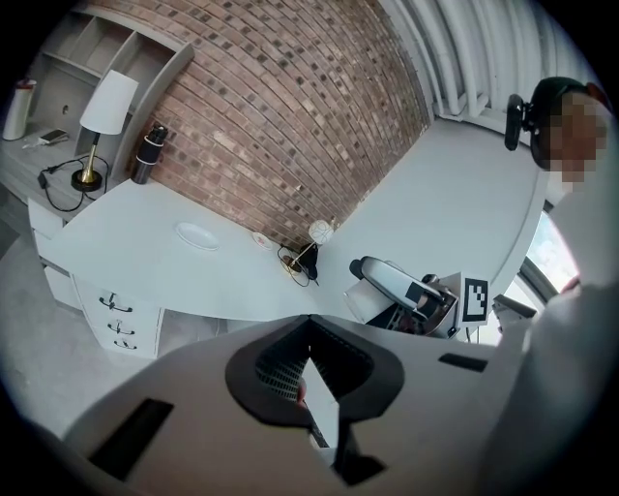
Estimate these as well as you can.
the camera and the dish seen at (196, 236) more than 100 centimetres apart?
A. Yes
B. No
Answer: B. No
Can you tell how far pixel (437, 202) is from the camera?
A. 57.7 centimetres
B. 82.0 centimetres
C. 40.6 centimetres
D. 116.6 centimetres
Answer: B. 82.0 centimetres
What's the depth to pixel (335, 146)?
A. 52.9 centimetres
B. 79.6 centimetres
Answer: B. 79.6 centimetres
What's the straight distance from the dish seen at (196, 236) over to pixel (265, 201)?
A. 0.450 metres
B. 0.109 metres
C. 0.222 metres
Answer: A. 0.450 metres
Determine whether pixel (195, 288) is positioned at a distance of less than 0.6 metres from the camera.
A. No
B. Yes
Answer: B. Yes
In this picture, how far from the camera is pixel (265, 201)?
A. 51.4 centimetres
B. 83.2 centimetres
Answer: B. 83.2 centimetres
